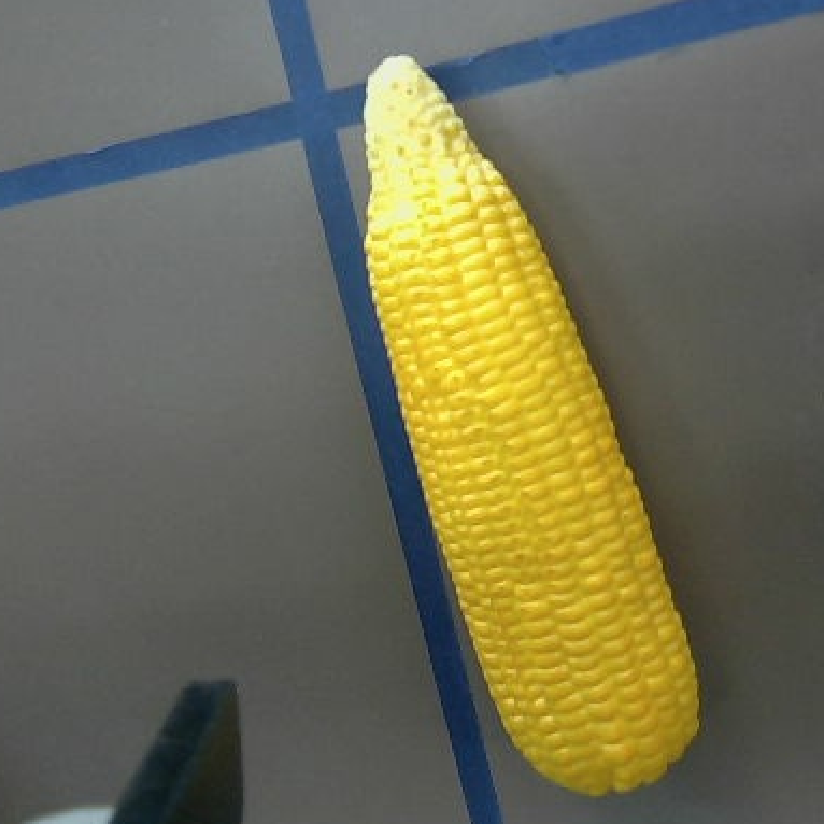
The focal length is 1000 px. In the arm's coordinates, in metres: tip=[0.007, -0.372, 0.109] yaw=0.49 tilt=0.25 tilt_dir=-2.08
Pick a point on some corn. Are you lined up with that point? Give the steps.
Corn: at (577, 635)
Going straight down, the gripper lands at: (576, 525)
Error right in the picture: about 0.002 m
Error up in the picture: about -0.027 m
Picture right, in the arm's axes = (cos(yaw), sin(yaw)) = (cos(0.49), sin(0.49)) = (0.882, 0.471)
Picture up, in the arm's axes = (-sin(yaw), cos(yaw)) = (-0.471, 0.882)
Move = error right * picture right + error up * picture up = 0.002 * (0.882, 0.471) + (-0.027) * (-0.471, 0.882) = (0.014, -0.023) m
New position = tip + move = (0.007, -0.372) + (0.014, -0.023) = (0.021, -0.395) m
Length of the move = sqrt(0.014^2 + (-0.023)^2) = 0.027 m
Lined up (within 0.02 m)? 0.027 >= 0.02, so no
